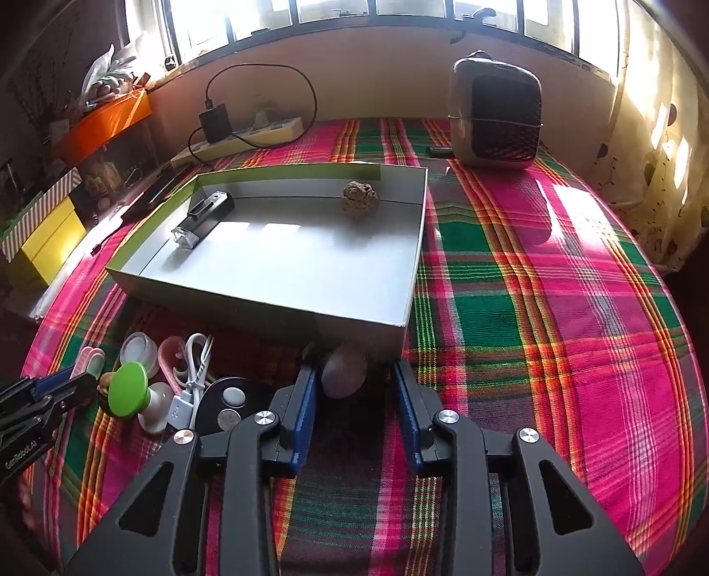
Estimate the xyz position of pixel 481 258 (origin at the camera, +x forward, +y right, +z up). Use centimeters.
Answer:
(17.4, 9.0, 2.7)

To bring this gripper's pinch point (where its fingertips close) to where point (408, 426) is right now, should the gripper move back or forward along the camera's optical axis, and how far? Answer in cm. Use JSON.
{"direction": "back", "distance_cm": 4.8}

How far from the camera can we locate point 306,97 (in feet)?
1.372

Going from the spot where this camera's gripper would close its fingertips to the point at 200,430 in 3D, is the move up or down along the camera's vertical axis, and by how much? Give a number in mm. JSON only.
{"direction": "down", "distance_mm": 21}

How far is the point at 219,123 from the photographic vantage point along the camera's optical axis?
36.6 centimetres

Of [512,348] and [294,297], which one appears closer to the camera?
[512,348]

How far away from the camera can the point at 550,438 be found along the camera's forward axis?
9.4 cm

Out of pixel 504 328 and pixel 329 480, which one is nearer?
pixel 329 480

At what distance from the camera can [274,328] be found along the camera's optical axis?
0.134 m

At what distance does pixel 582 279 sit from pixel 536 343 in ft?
0.272

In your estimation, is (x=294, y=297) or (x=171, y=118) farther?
(x=171, y=118)

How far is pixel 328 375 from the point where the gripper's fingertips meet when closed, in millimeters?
21

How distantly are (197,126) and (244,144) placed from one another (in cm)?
22.9

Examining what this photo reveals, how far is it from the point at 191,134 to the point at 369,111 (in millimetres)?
408

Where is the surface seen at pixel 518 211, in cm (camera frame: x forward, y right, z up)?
(21.0, 15.3, 8.0)

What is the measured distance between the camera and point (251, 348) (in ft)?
0.477

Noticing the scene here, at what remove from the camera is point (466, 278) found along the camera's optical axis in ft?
0.537

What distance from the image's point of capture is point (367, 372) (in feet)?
0.429

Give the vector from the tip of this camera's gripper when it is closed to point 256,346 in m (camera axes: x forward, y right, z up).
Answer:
(0.016, -0.055, 0.009)

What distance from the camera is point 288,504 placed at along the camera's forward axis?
0.092 meters

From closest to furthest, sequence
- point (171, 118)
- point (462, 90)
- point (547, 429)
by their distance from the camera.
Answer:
point (547, 429) < point (462, 90) < point (171, 118)

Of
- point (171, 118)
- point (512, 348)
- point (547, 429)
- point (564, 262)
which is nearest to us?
point (547, 429)

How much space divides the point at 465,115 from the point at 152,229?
335 millimetres

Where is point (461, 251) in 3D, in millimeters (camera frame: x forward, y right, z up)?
(180, 77, 32)

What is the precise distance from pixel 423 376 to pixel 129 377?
15.5 cm

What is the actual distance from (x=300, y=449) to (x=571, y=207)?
12.88 inches

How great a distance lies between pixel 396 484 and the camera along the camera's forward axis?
95 millimetres
